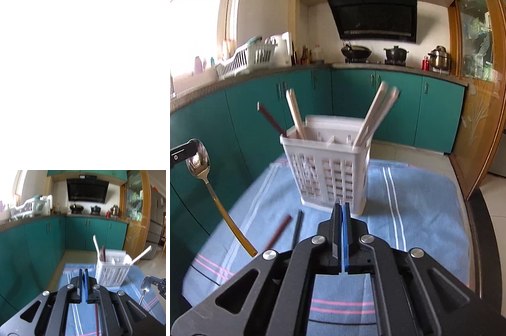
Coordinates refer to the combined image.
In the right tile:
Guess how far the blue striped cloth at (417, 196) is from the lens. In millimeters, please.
~328 mm
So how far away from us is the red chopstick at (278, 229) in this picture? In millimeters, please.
~285 mm
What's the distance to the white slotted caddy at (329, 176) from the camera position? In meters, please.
~0.261 m
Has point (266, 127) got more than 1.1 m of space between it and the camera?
no
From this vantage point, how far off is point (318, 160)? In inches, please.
~9.7 in
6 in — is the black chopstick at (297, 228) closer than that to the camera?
no
